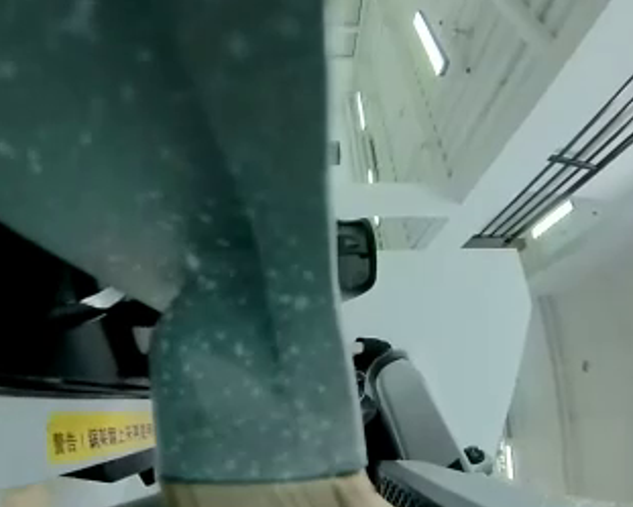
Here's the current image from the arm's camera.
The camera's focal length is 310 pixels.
- Range to the surface at (318, 404)? Answer in inches. Digits only.
= 2.4
- camera to the surface at (212, 424) distance pls
Answer in inches. Digits only.
= 2.3
- The surface at (269, 290) is how far from the surface at (204, 503)? Answer in inches. Digits only.
= 1.9
- Q: distance between the surface at (184, 363) and the surface at (212, 424)? Answer in inches. Digits only.
= 0.6
- What's the distance from my viewpoint to the surface at (180, 235)? Answer in inches. Digits only.
= 2.8
- distance from camera to the surface at (269, 290)? Answer in inches. Digits only.
= 2.6
